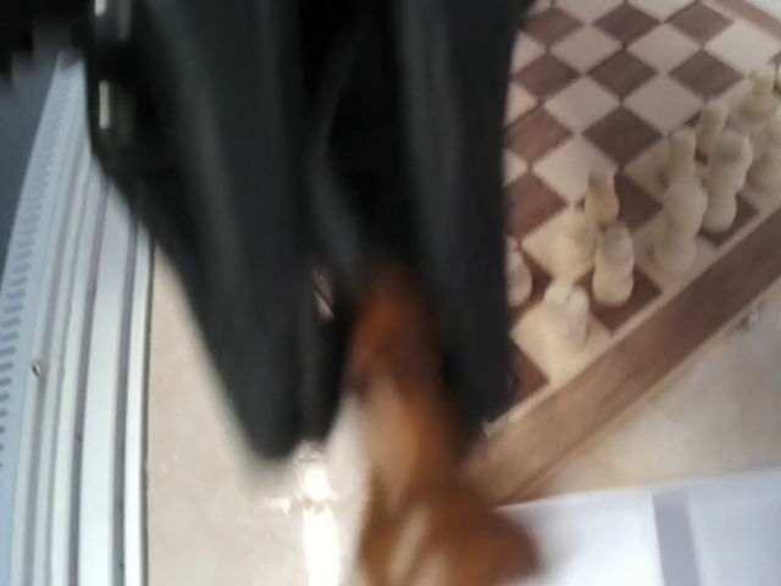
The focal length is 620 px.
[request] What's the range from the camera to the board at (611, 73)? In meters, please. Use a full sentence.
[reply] The distance between the lens and the board at (611, 73) is 0.304 meters.
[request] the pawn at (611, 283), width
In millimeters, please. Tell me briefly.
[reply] Measured across, the pawn at (611, 283) comes to 15 millimeters.
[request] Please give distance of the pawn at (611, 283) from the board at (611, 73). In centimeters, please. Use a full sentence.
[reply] In the real scene, the pawn at (611, 283) and the board at (611, 73) are separated by 13.4 centimeters, point to point.
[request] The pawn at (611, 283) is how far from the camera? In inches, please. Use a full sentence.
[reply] The distance from the camera to the pawn at (611, 283) is 9.3 inches.
